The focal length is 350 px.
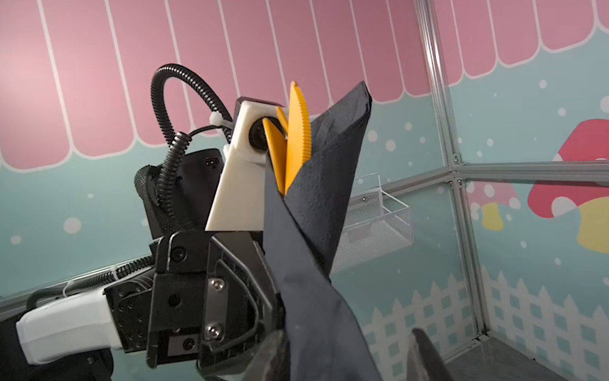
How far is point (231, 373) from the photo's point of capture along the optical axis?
0.582 feet

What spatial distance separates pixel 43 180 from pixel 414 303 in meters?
0.844

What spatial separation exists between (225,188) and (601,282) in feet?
2.441

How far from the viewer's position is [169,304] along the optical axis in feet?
0.663

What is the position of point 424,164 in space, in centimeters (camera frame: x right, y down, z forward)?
(32.4, -6.7, 89.4)

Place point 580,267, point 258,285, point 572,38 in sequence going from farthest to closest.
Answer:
point 580,267
point 572,38
point 258,285

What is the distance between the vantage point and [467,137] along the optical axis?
84.9 centimetres

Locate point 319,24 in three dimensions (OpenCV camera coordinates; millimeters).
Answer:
(39, -376, 804)

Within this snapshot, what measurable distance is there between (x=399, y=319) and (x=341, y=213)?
85.7 centimetres

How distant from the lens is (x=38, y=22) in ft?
2.202

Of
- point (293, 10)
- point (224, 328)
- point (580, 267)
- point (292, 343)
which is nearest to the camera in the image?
point (292, 343)

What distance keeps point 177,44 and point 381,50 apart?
18.76 inches

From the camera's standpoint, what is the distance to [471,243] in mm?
916

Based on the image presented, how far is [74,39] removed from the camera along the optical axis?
0.687m

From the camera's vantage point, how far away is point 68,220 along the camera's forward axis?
706 mm

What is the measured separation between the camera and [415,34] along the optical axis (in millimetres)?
871

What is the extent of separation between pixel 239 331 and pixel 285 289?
0.064 meters

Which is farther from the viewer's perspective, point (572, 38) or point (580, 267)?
point (580, 267)

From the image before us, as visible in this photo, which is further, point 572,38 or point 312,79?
point 312,79

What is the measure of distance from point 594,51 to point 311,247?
66.9 cm

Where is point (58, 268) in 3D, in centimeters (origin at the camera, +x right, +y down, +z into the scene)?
(-44.0, 12.8, 70.6)

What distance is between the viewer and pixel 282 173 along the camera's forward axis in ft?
0.492
